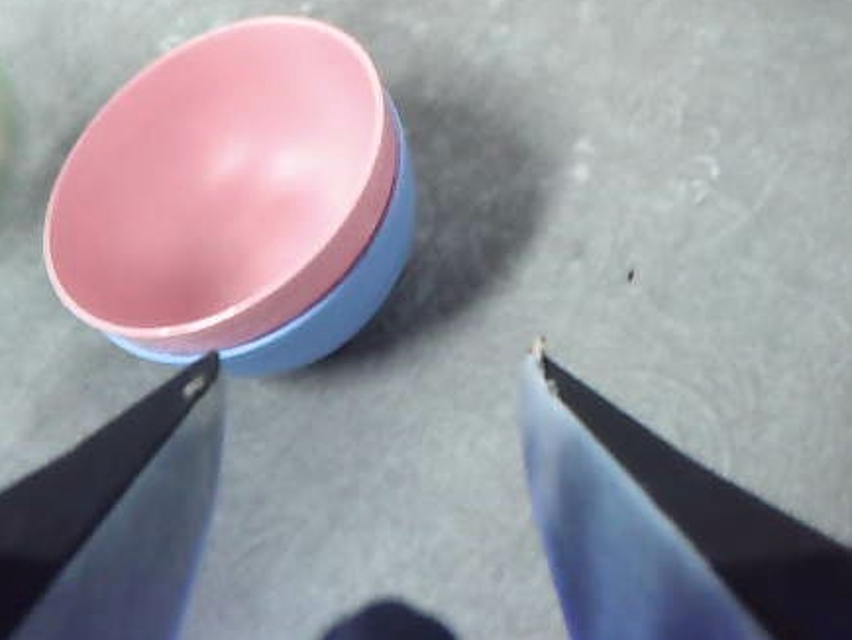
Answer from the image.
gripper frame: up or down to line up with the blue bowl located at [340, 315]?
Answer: The gripper should go down.
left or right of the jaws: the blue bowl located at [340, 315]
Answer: Left, no doubt.
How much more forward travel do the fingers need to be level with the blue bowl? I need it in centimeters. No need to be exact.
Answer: About 16 centimetres, forward only.
